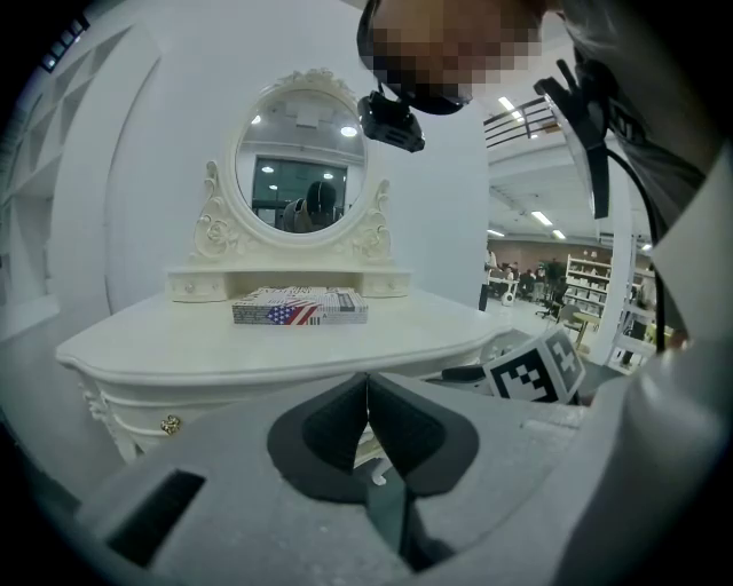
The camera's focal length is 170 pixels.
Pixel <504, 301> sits 3984 millimeters from the camera.
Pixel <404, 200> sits 639 millimeters from the camera.
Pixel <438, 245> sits 750 millimeters from the camera.
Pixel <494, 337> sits 315 millimeters from the camera.
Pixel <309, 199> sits 545 millimeters from the camera.
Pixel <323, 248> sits 550 millimeters from the camera.
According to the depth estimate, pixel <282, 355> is 207 millimeters from the camera.
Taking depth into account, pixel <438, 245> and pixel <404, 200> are 258 millimeters apart.
